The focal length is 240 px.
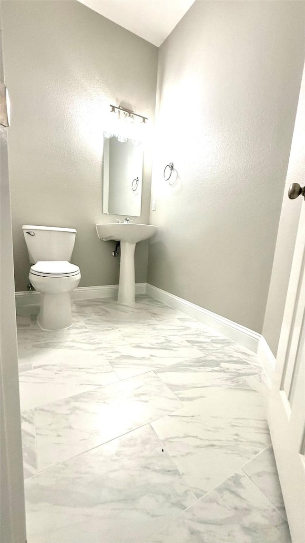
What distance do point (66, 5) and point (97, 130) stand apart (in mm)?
916

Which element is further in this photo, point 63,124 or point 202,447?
point 63,124

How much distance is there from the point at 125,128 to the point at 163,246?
1.24 metres

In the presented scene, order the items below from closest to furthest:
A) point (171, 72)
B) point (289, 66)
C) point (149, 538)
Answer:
1. point (149, 538)
2. point (289, 66)
3. point (171, 72)

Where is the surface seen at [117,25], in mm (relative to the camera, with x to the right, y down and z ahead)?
(-314, -2239, 2158)

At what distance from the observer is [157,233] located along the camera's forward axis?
251 cm

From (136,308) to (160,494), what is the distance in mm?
1620

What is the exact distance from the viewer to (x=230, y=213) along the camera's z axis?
166 centimetres

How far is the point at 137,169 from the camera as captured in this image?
98.7 inches

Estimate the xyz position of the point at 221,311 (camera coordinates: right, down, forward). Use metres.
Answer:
(0.51, 0.29, 1.75)

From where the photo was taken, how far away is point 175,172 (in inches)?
87.1

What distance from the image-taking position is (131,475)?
708mm

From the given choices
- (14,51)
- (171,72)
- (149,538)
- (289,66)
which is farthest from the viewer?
(171,72)

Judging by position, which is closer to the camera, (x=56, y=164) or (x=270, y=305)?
(x=270, y=305)

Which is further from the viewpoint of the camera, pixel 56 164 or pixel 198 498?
pixel 56 164

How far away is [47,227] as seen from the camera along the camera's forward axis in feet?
6.31

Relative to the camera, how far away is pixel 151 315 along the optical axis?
2.07 meters

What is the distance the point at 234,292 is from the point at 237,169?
83 centimetres

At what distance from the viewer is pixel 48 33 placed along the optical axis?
1897 mm

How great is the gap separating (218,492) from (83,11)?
321 centimetres

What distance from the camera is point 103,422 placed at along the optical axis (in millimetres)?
888

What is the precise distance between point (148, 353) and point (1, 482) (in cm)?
107

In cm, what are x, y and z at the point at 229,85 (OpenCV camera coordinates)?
(53, -128, 163)
